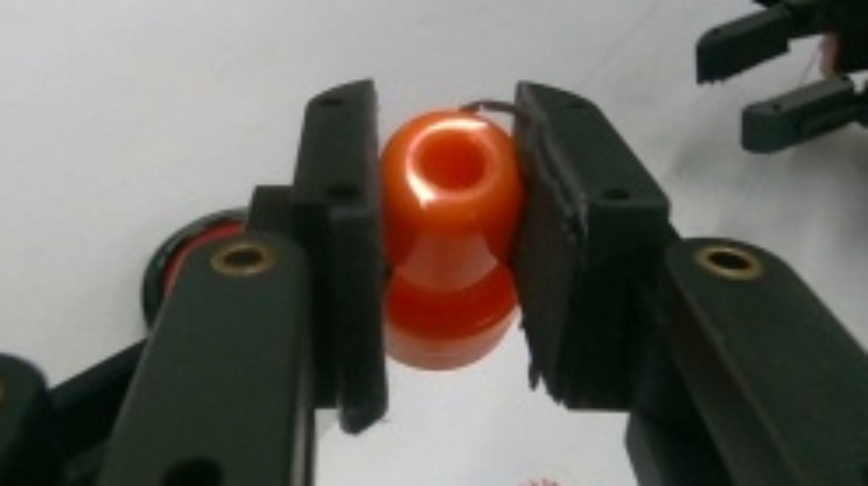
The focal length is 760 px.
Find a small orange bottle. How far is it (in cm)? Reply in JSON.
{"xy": [449, 176], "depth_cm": 10.4}
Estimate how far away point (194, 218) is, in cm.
26.3
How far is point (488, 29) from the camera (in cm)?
39.5
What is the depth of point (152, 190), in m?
0.269
